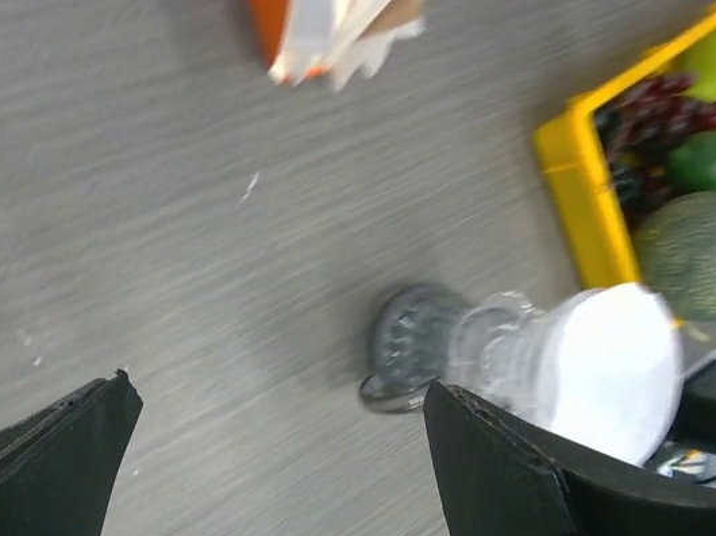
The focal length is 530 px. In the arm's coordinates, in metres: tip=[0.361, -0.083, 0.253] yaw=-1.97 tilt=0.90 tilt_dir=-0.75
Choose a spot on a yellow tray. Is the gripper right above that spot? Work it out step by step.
Yellow tray: at (576, 169)
Where the gripper would land: (147, 336)
Error right in the picture: about 0.366 m
Error up in the picture: about 0.139 m
Picture right, in the arm's axes = (cos(yaw), sin(yaw)) = (cos(-1.97), sin(-1.97)) = (-0.389, -0.921)
Picture up, in the arm's axes = (-sin(yaw), cos(yaw)) = (0.921, -0.389)
Move = error right * picture right + error up * picture up = 0.366 * (-0.389, -0.921) + 0.139 * (0.921, -0.389) = (-0.014, -0.391) m
Goal = tip + move = (0.361, -0.083) + (-0.014, -0.391) = (0.347, -0.474) m
Distance to move = sqrt((-0.014)^2 + (-0.391)^2) = 0.391 m
Lined up (within 0.02 m)? 0.391 >= 0.02, so no
